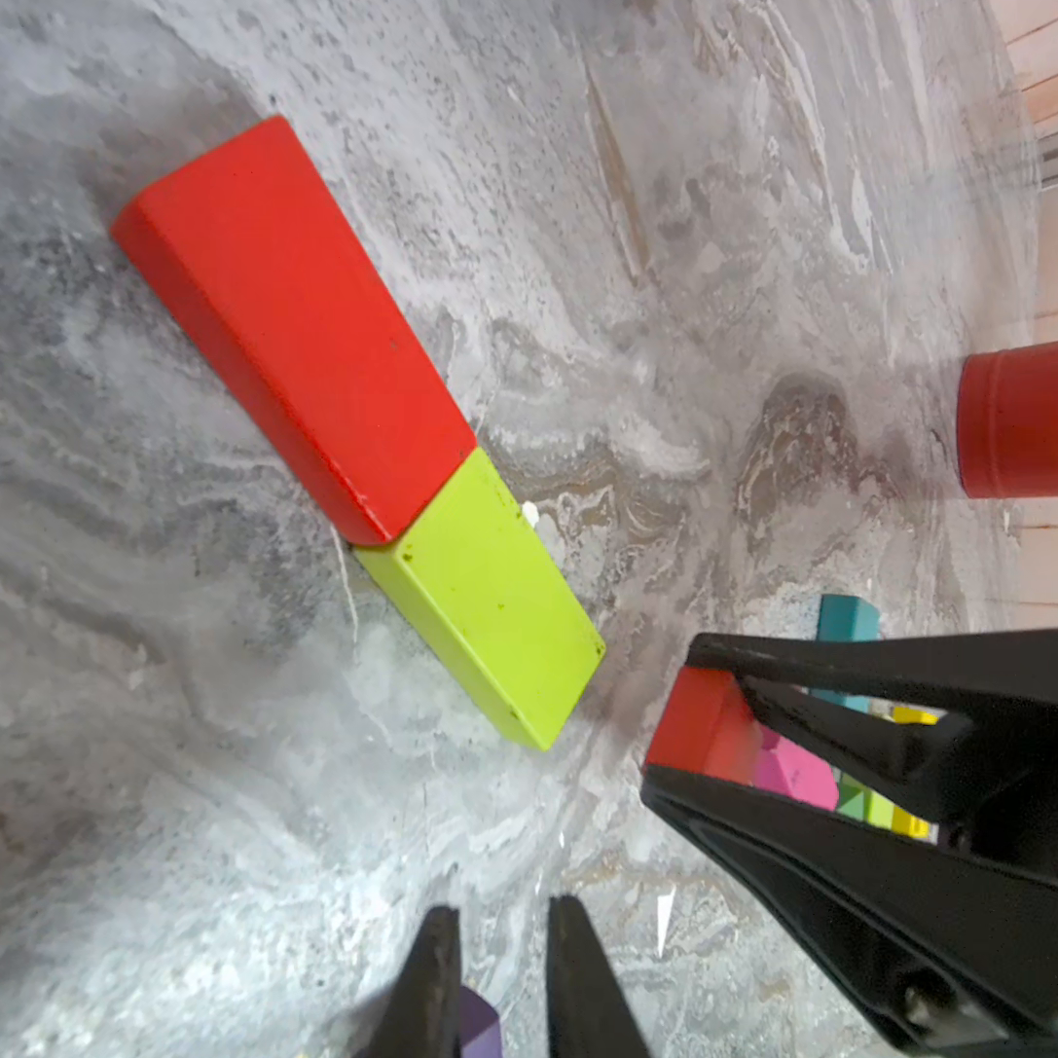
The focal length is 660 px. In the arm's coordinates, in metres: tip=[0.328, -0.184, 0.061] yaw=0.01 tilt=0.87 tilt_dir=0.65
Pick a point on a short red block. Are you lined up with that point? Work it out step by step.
Short red block: at (239, 239)
Going straight down, the gripper lands at: (345, 832)
Error right in the image ≈ -0.028 m
Error up in the image ≈ 0.094 m
Image right, in the arm's axes = (cos(yaw), sin(yaw)) = (cos(0.01), sin(0.01)) = (1.000, 0.010)
Image up, in the arm's axes = (-sin(yaw), cos(yaw)) = (-0.010, 1.000)
Move = error right * image right + error up * image up = -0.028 * (1.000, 0.010) + 0.094 * (-0.010, 1.000) = (-0.029, 0.094) m
New position = tip + move = (0.328, -0.184) + (-0.029, 0.094) = (0.299, -0.090) m
Length of the move = sqrt((-0.029)^2 + 0.094^2) = 0.098 m
Lined up (within 0.02 m)? 0.098 >= 0.02, so no
